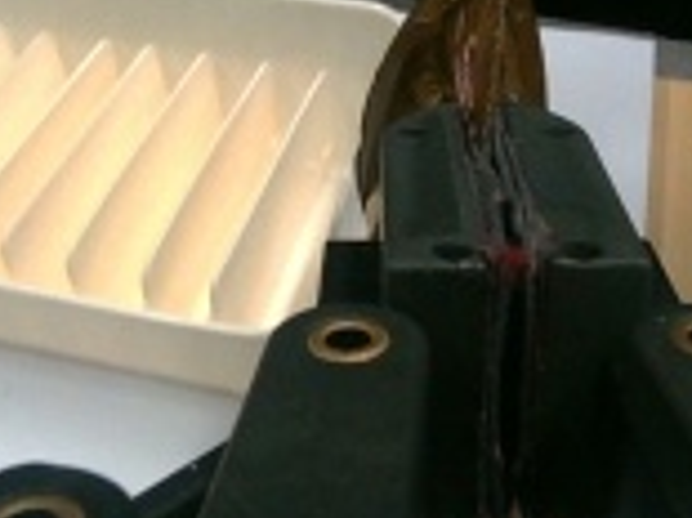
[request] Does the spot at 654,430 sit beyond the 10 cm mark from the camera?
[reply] No
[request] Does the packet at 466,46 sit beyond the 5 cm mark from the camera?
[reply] Yes
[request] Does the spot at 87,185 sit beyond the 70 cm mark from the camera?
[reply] No
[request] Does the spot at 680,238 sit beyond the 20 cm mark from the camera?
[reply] Yes
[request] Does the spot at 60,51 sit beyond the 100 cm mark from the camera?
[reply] No
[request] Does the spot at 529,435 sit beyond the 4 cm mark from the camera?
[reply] Yes
